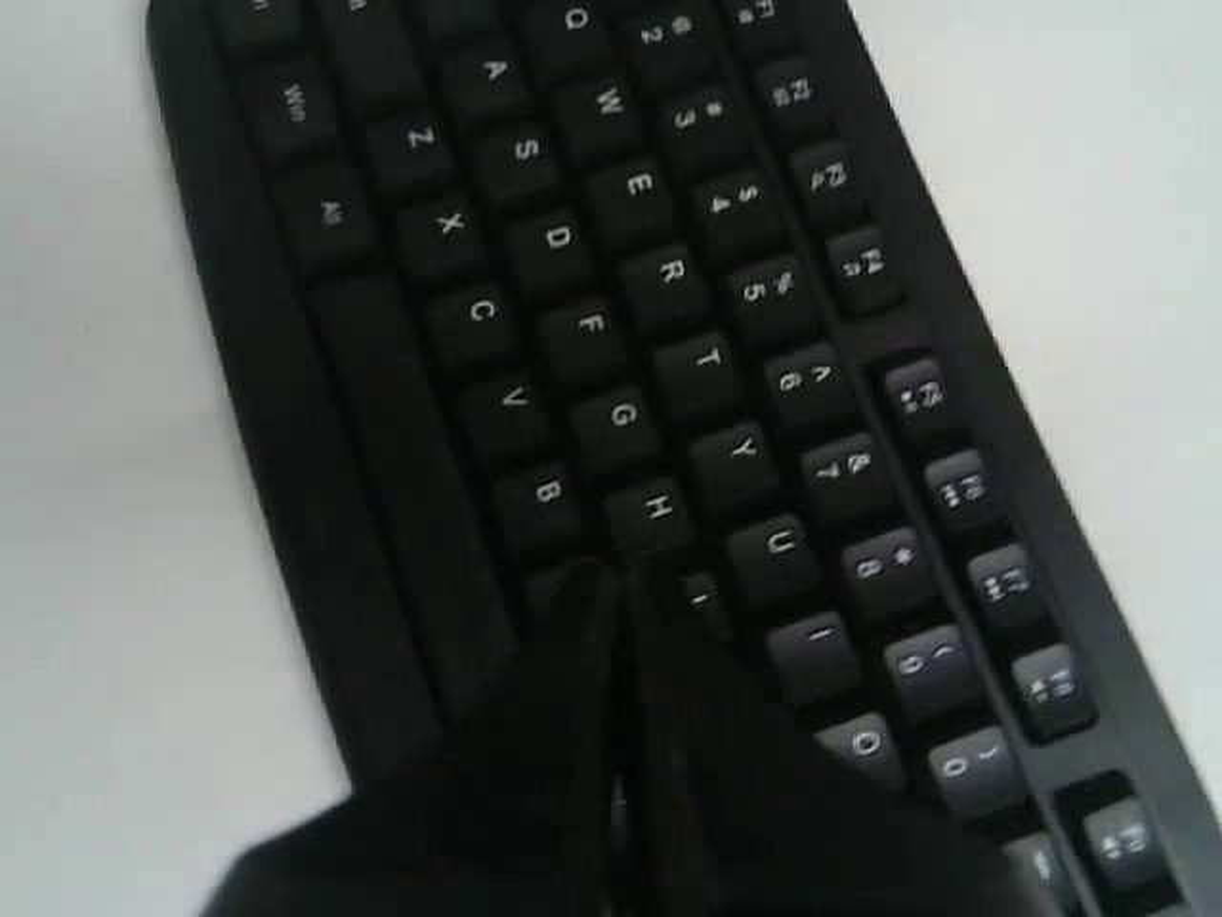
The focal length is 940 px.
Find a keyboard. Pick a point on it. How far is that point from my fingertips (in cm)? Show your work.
Where the fingertips would meet: at (621, 683), depth ~ 12.0 cm
Keyboard: at (575, 277), depth ~ 18.0 cm
Ahead = object depth - fingertip depth = 18.0 - 12.0 = 6.0 cm
Right of the fingertips ~ -0.8 cm
Down from the fingertips ~ -6.1 cm
Straight-line distance = sqrt(ahead**2 + right**2 + down**2) = sqrt(6.0**2 + (-0.8)**2 + (-6.1)**2) = 8.6 cm
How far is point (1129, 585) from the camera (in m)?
0.187
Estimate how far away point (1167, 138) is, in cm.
20.4
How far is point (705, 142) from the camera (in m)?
0.184
